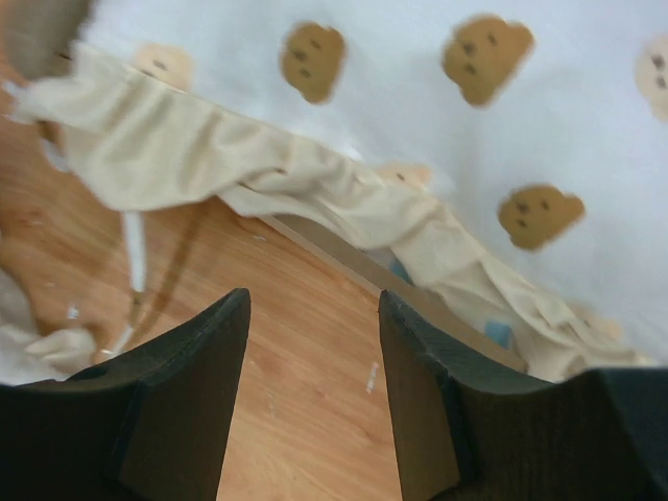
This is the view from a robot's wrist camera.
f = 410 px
Counting only the direction the gripper points, the cream bear-print quilt seen at [284, 106] is ahead of the jaw tips by 4.5 in.
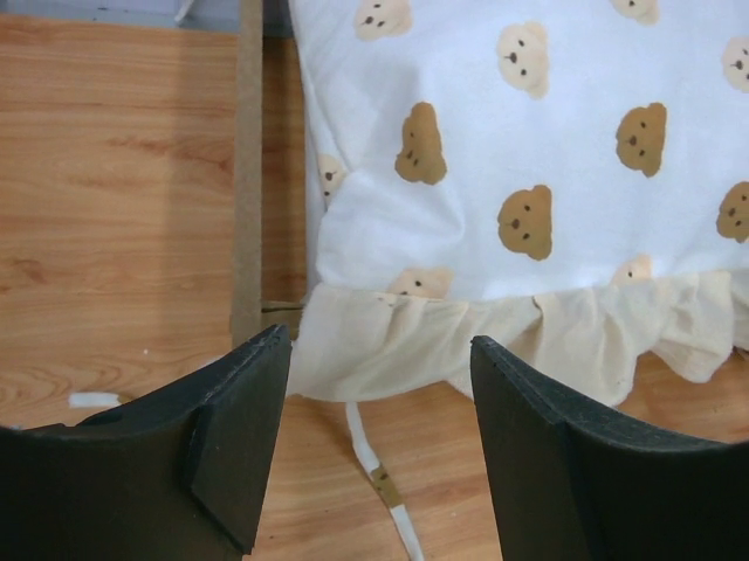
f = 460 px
Counting only the direction the gripper points, the cream bear-print quilt seen at [510, 151] is ahead of the jaw tips by 4.8 in.
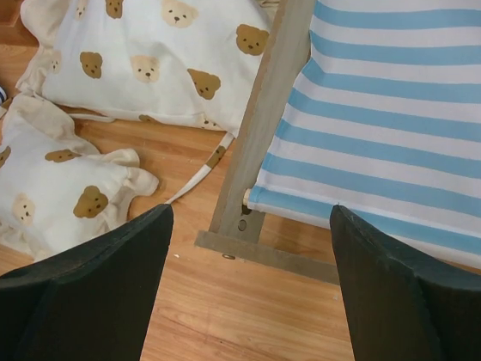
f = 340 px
Counting only the direction the gripper points, the bear-print quilt seen at [159, 44] is ahead of the jaw tips by 9.9 in.
